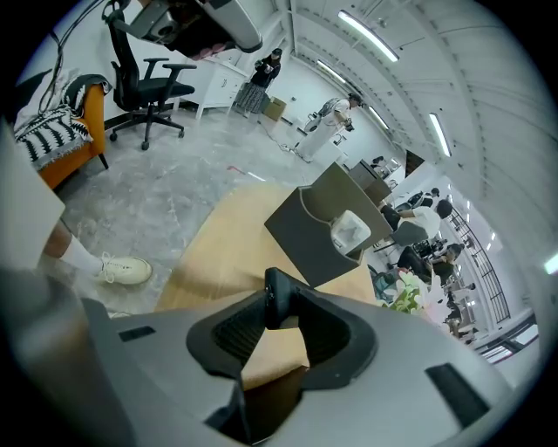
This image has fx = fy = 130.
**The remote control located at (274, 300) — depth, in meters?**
0.096 m

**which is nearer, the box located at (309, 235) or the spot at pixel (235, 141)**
the box located at (309, 235)

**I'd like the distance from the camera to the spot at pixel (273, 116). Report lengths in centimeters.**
366.9 cm

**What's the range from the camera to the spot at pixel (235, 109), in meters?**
2.409 m

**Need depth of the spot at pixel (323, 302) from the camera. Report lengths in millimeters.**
78 mm

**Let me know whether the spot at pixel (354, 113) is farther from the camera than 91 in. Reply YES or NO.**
YES

